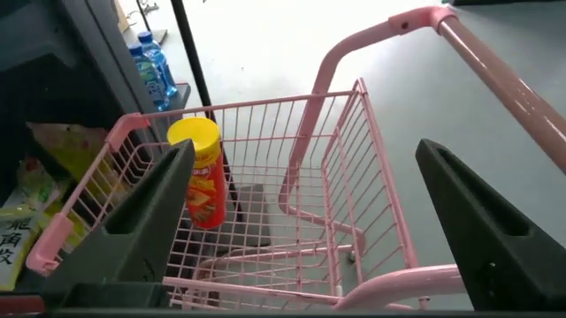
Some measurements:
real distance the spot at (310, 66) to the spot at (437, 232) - 136.4 cm.
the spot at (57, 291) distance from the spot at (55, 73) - 57.0 cm.
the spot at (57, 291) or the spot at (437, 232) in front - The spot at (57, 291).
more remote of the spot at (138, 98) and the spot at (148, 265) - The spot at (138, 98).
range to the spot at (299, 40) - 229.0 cm.
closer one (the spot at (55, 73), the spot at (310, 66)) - The spot at (55, 73).
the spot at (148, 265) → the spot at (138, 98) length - 63.2 cm.
